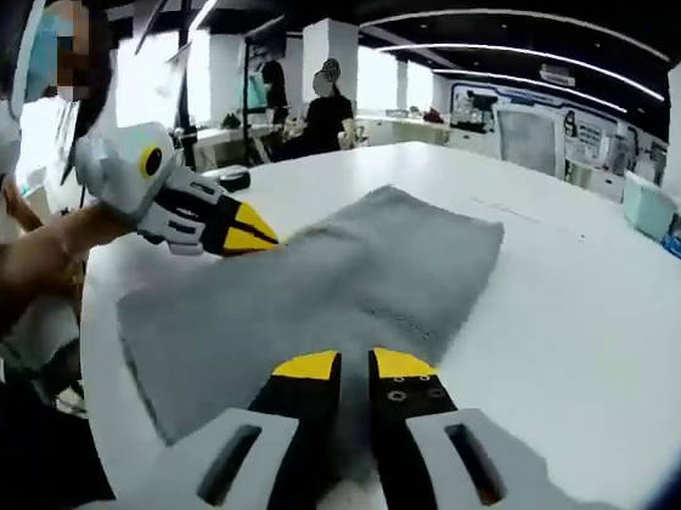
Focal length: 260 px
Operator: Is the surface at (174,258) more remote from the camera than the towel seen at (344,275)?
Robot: Yes
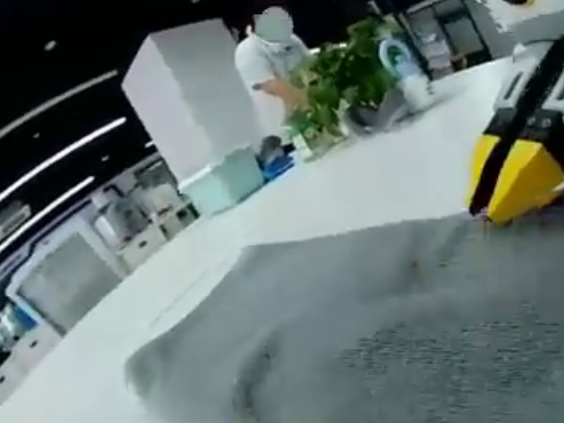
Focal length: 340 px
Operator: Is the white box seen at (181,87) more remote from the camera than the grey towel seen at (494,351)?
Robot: Yes
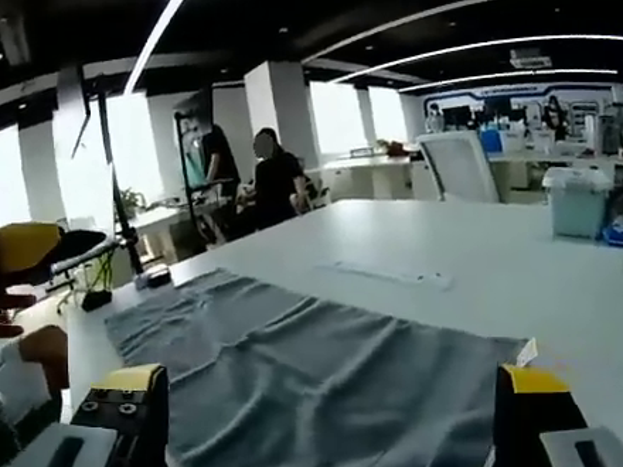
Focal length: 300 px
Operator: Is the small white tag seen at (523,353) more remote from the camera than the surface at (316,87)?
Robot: No
